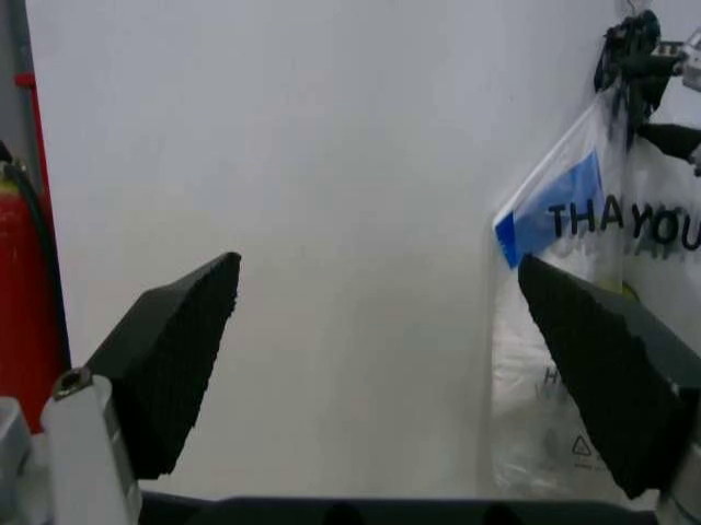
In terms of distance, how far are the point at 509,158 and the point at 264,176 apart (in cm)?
33.0

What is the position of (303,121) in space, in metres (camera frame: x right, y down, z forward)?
(-0.060, -0.146, 0.479)

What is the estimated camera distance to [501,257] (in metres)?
0.47

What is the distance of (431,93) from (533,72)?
0.13m

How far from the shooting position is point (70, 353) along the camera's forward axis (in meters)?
0.58

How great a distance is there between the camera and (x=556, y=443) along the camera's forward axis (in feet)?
1.43

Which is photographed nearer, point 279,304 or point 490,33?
point 490,33

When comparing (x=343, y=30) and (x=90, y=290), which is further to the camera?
(x=90, y=290)

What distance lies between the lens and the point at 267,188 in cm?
49.9

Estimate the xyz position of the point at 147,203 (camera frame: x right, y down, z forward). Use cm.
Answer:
(-29.6, -6.9, 51.9)

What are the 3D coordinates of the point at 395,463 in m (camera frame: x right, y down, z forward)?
(0.073, 0.229, 0.548)

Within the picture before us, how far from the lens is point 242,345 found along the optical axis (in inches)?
21.36

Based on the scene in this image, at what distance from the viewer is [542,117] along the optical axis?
0.45m

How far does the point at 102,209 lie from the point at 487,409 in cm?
61.1

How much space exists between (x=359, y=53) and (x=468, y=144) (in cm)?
16.7

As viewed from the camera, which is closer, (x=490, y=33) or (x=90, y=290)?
(x=490, y=33)

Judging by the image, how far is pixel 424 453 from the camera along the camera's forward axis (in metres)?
0.54

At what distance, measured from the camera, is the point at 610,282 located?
42.5 cm

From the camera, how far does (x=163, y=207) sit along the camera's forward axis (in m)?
0.52

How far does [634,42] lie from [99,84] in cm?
68.5

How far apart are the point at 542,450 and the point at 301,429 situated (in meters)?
0.34
